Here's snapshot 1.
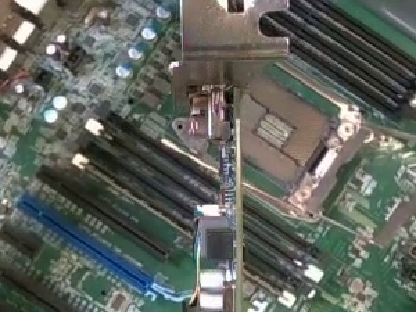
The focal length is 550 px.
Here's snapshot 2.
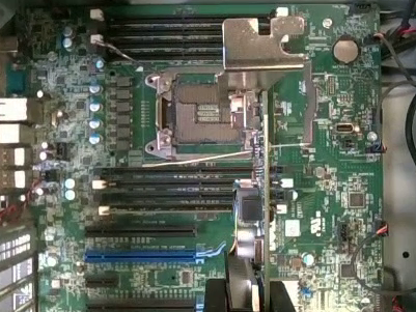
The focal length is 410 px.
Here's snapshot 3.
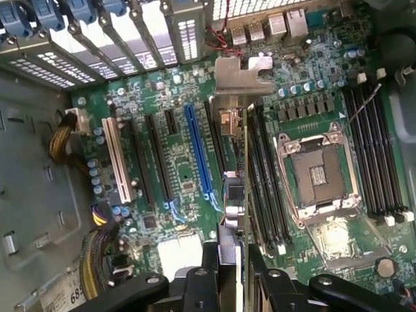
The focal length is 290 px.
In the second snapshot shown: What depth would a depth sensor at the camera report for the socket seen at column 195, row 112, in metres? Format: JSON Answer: {"result_m": 0.333}
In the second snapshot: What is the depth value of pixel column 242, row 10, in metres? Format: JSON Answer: {"result_m": 0.336}
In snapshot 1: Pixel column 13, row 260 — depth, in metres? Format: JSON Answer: {"result_m": 0.310}
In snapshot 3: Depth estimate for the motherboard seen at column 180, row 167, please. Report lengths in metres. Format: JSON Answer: {"result_m": 0.299}
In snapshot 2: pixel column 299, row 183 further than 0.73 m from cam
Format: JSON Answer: {"result": false}
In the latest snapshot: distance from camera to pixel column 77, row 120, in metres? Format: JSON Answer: {"result_m": 0.272}
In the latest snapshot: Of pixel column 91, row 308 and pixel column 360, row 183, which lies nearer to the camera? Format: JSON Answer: {"result": "pixel column 91, row 308"}
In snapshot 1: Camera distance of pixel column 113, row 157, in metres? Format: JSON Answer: {"result_m": 0.313}
